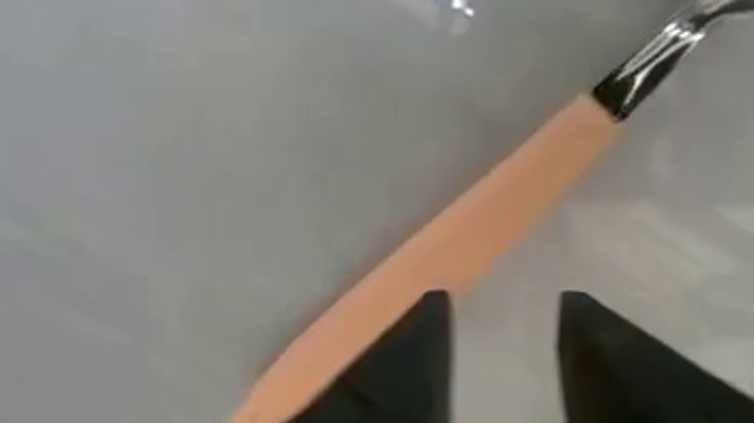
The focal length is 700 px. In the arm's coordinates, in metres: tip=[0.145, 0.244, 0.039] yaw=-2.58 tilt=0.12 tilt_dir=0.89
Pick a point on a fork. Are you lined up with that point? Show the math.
Fork: at (501, 215)
Where the gripper would land: (527, 219)
Error right in the picture ≈ -0.005 m
Error up in the picture ≈ 0.001 m
Picture right, in the arm's axes = (cos(yaw), sin(yaw)) = (cos(-2.58), sin(-2.58)) = (-0.846, -0.533)
Picture up, in the arm's axes = (-sin(yaw), cos(yaw)) = (0.533, -0.846)
Move = error right × picture right + error up × picture up = -0.005 × (-0.846, -0.533) + 0.001 × (0.533, -0.846) = (0.005, 0.002) m
Target = tip + move = (0.145, 0.244) + (0.005, 0.002) = (0.150, 0.246) m
Distance to move = √(0.005² + 0.002²) = 0.005 m
Lined up (within 0.02 m)? 0.005 < 0.02, so yes
